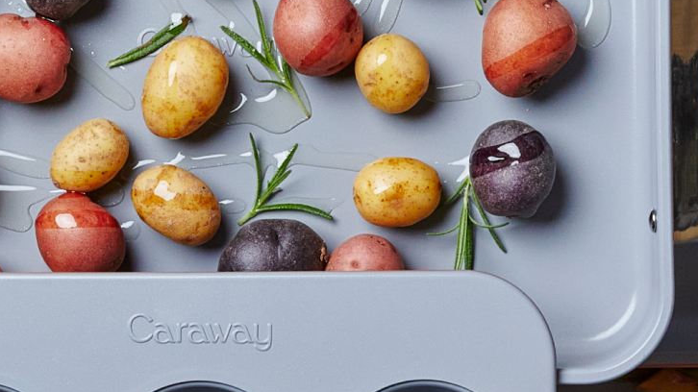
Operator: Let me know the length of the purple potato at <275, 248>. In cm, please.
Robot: 3.8
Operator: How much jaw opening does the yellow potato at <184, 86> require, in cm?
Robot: 2.9
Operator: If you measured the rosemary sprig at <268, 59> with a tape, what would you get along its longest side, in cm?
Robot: 4.8
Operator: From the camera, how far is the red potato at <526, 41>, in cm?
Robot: 37.9
